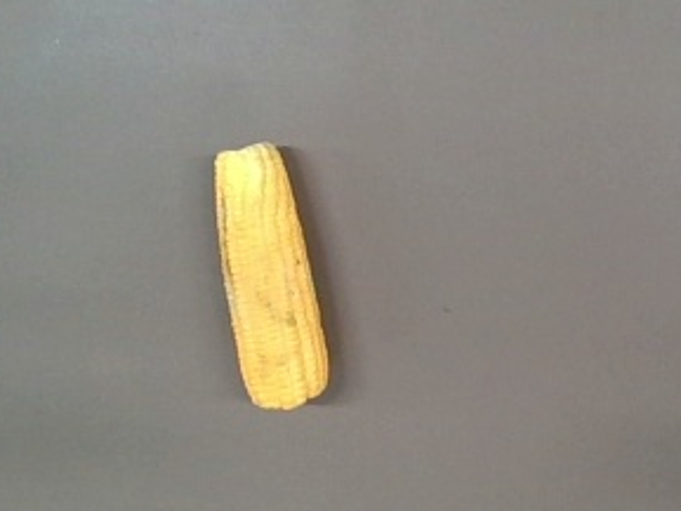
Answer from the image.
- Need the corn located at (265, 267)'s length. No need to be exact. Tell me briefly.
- The true length of the corn located at (265, 267), not its pixel size, is 153 mm.
